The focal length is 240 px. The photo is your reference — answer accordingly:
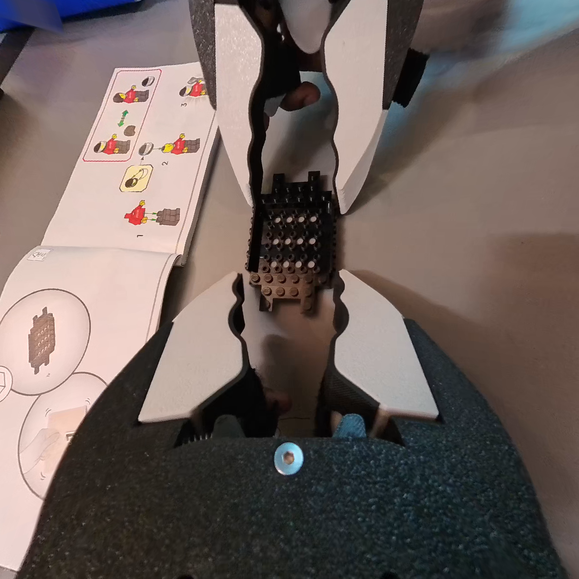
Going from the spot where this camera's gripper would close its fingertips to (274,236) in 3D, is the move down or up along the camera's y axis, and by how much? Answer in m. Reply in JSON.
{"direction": "up", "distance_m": 0.026}

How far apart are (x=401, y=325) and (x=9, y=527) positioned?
0.781ft

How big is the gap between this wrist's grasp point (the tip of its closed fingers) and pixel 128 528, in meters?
0.117

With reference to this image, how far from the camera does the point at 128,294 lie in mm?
167

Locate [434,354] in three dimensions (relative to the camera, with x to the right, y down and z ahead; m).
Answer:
(0.046, 0.021, 0.077)

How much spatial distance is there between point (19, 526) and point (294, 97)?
0.301 m

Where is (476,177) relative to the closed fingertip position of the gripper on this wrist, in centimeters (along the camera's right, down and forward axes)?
(11.5, -6.0, 0.5)

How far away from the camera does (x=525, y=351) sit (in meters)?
0.119

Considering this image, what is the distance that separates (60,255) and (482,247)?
0.287m

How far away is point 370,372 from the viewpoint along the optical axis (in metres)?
0.072

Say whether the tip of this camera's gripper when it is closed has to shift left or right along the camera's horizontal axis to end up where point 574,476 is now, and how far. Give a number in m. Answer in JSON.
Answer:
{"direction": "right", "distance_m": 0.121}

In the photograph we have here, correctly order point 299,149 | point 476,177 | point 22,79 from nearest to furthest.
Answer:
point 476,177 < point 299,149 < point 22,79

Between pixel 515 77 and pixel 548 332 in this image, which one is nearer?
pixel 548 332

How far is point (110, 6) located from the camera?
0.268 metres

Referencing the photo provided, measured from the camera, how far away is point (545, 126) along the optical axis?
150 millimetres

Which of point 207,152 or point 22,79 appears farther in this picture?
point 22,79

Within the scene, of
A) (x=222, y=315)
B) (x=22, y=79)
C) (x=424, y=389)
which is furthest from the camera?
(x=22, y=79)

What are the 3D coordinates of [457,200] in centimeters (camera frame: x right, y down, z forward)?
(10.2, -5.4, 14.7)

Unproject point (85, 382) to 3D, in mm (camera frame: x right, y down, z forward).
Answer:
(-130, 59, 154)

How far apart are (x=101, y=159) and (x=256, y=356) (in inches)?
8.73

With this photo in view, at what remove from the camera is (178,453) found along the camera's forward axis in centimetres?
5.1

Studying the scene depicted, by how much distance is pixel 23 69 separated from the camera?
279 millimetres

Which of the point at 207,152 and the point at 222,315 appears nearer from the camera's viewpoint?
the point at 222,315

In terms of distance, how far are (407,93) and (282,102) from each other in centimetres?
7.7

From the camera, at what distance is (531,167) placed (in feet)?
0.475

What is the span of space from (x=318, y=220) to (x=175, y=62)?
231 mm

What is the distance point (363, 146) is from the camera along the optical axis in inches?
4.91
